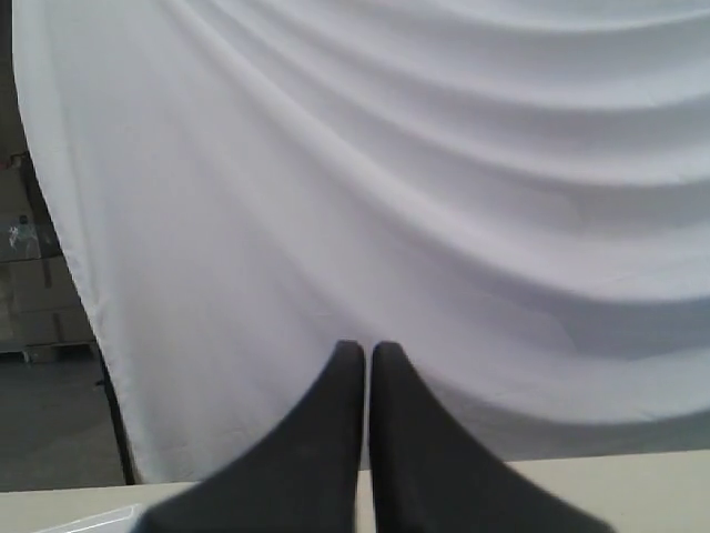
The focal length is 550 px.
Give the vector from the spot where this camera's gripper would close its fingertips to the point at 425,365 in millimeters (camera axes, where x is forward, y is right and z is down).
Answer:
(1166, 167, 253)

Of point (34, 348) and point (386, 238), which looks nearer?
point (386, 238)

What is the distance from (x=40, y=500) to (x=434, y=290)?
83.3cm

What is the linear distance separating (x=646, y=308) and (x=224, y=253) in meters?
0.953

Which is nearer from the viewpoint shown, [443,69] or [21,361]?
[443,69]

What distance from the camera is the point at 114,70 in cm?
115.3

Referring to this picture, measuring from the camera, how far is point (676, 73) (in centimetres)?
109.1

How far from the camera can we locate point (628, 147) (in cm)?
114.2

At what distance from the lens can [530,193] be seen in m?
1.198

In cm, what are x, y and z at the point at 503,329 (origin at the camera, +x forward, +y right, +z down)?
(126.2, 34.4, 19.7)

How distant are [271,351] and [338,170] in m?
0.472

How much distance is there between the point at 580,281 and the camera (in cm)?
122.4

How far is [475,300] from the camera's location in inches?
49.50

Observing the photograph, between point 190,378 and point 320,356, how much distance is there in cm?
33.6

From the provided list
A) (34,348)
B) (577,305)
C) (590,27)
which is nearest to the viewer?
(590,27)

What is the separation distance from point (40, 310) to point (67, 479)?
1.851 meters

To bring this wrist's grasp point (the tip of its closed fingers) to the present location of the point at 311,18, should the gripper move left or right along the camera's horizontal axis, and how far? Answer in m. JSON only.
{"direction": "left", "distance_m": 0.086}

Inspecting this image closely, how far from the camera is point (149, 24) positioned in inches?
44.40

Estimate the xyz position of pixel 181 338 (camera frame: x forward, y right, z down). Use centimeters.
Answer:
(134.7, -42.3, 23.1)

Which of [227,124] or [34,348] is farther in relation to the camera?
[34,348]

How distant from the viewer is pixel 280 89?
1.157 m

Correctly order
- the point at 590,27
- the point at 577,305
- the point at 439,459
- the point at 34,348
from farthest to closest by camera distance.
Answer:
the point at 34,348, the point at 577,305, the point at 590,27, the point at 439,459

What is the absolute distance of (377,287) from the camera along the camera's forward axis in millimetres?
1271

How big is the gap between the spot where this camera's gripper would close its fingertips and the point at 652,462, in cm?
71.8

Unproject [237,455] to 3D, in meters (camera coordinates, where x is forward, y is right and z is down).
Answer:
(1.374, -0.289, 0.529)

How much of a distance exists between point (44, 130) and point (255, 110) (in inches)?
18.41

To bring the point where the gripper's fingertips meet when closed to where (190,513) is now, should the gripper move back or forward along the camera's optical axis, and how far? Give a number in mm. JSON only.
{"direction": "back", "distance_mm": 65}
